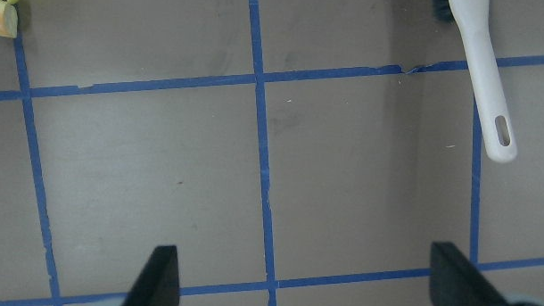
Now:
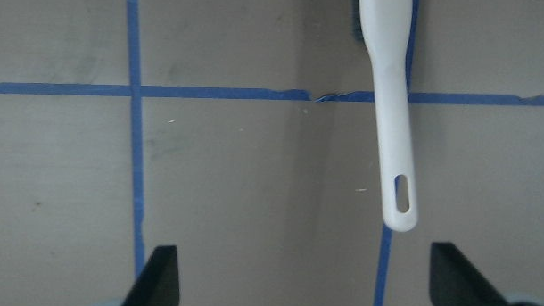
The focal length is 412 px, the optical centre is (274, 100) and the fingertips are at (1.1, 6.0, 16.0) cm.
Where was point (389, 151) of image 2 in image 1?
[486, 99]
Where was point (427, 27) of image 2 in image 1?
[493, 3]
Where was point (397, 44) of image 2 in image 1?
[482, 14]
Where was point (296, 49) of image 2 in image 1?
[388, 31]
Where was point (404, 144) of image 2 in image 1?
[498, 91]
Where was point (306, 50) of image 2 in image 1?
[396, 31]
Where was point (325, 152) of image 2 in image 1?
[417, 116]
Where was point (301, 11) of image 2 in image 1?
out of view
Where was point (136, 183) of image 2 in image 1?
[262, 157]
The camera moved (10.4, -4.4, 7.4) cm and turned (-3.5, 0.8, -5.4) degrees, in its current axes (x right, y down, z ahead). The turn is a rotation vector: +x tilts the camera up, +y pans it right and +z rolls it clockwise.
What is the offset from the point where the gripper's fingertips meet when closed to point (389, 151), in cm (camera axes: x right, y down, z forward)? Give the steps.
Match in image 1: (486, 99)
Lens distortion: small
Without the rotation = (486, 99) rotated by (3.5, -0.8, 5.4) degrees = (479, 94)
Shift in x = 479 - 389 = 90 px
Pixels from centre = 479 - 274 = 205 px
Depth = (focal length × move right - pixels from centre × move ahead) / shift = (412 × 10.4 - 205 × 7.4) / 90 = (4284.8 - 1517) / 90 = 2767.8 / 90 = 30.8 cm
Right of the camera = (x - centre x) × depth / focal length = (389 - 274) × 30.8 / 412 = 8.6 cm
Down from the camera = (y - centre y) × depth / focal length = (151 - 100) × 30.8 / 412 = 3.8 cm
Offset = (right, down, depth) - fingertips = (8.6, 3.8, 30.8) - (1.1, 6.0, 16.0) = (7.5, -2.2, 14.8) cm
Would the fingertips close on that exact spot? no
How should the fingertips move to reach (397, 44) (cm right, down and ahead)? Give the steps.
Match in image 1: (482, 14)
Lens distortion: small
Without the rotation = (482, 14) rotated by (3.5, -0.8, 5.4) degrees = (486, 8)
Shift in x = 486 - 397 = 89 px
Pixels from centre = 486 - 274 = 212 px
Depth = (focal length × move right - pixels from centre × move ahead) / shift = (412 × 10.4 - 212 × 7.4) / 89 = (4284.8 - 1568.8) / 89 = 2716 / 89 = 30.5 cm
Right of the camera = (x - centre x) × depth / focal length = (397 - 274) × 30.5 / 412 = 9.1 cm
Down from the camera = (y - centre y) × depth / focal length = (44 - 100) × 30.5 / 412 = -4.1 cm
Offset = (right, down, depth) - fingertips = (9.1, -4.1, 30.5) - (1.1, 6.0, 16.0) = (8.0, -10.1, 14.5) cm
Would the fingertips close on that exact spot? no
